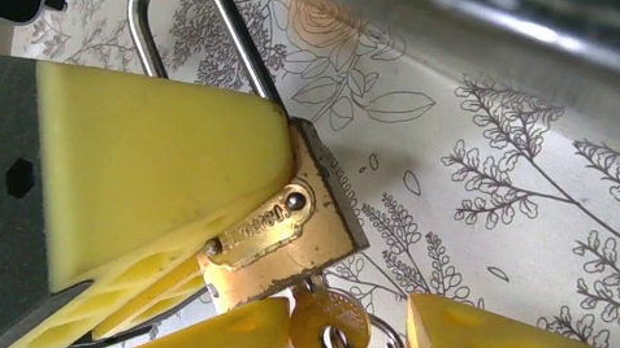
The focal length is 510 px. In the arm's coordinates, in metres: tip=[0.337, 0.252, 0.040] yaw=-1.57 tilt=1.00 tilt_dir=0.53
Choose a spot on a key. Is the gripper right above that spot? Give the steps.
Key: pixel (324, 320)
Spot straight below the gripper: (349, 320)
Offset right in the image ≈ 0.000 m
Offset up in the image ≈ 0.000 m
Image right, in the arm's axes = (cos(yaw), sin(yaw)) = (cos(-1.57), sin(-1.57)) = (0.001, -1.000)
Image up, in the arm's axes = (-sin(yaw), cos(yaw)) = (1.000, 0.001)
Move = offset right × image right + offset up × image up = 0.000 × (0.001, -1.000) + 0.000 × (1.000, 0.001) = (0.000, 0.000) m
Target = tip + move = (0.337, 0.252) + (0.000, 0.000) = (0.337, 0.252) m
Distance to move = √(0.000² + 0.000²) = 0.000 m
Lined up (within 0.02 m)? 0.000 < 0.02, so yes
